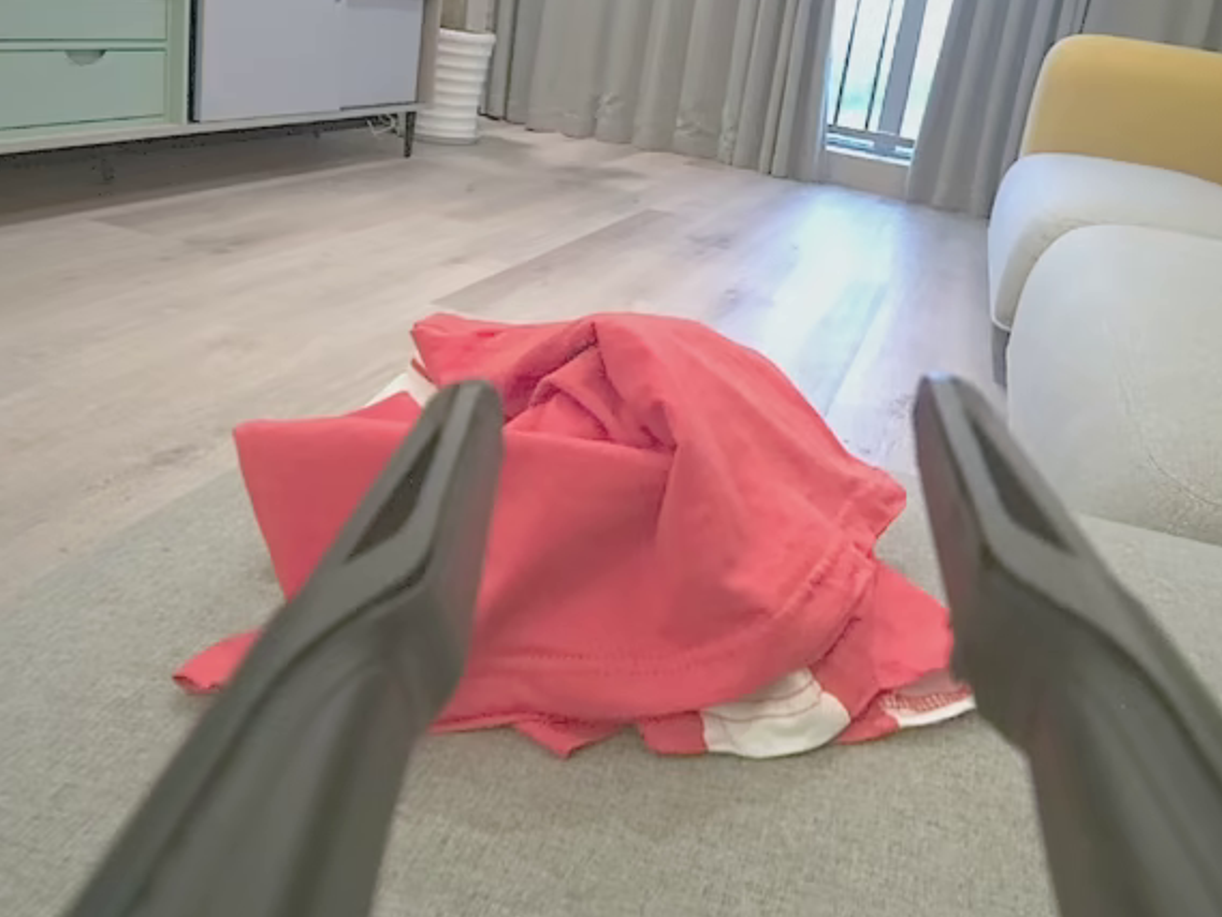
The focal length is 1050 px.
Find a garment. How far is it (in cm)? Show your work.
Location: (658, 542)
Edges: (602, 314), (602, 739)
Apparent span = 739 − 314 = 425 px
Real span ≈ 12.2 cm
Depth = focal length × real span ÷ apparent span = 1050 × 12.2 ÷ 425 = 30.1 cm
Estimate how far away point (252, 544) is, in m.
0.389
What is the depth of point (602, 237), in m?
2.517
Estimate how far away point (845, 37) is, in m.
3.888
